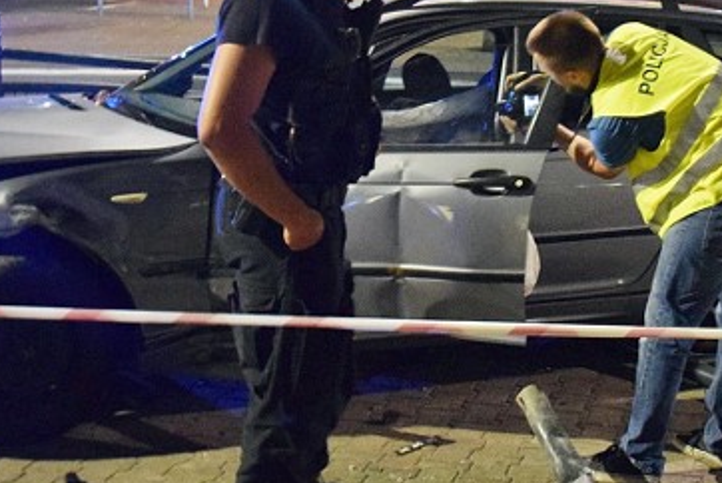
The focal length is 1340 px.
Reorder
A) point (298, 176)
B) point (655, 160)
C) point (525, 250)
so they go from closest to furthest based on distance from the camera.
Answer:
1. point (298, 176)
2. point (655, 160)
3. point (525, 250)

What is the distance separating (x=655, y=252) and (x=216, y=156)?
270cm

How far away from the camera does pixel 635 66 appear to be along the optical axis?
4.44 metres

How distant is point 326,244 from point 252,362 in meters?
0.39

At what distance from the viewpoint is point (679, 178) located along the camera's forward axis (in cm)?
451

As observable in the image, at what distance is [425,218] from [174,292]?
3.30 ft

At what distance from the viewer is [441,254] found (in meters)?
5.31

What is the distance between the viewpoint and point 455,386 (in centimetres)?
578

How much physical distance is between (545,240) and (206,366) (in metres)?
1.63

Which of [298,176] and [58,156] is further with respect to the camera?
[58,156]

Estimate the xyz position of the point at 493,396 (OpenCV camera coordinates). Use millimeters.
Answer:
(565, 655, 5661)

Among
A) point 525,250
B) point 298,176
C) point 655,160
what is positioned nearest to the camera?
point 298,176

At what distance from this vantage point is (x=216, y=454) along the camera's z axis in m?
5.05

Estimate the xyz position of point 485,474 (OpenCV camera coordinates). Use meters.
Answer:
(0.46, 0.85, 4.87)

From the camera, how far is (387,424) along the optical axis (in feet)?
17.7

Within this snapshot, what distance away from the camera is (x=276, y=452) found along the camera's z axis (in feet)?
12.4

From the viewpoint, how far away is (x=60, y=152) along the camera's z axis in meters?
5.08

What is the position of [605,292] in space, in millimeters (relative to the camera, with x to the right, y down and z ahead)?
(1042, 218, 5635)

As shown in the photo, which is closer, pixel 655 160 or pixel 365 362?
pixel 655 160

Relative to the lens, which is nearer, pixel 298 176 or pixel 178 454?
pixel 298 176

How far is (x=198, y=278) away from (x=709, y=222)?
1956mm

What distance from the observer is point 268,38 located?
11.6 ft

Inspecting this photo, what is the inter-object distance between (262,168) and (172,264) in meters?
1.73
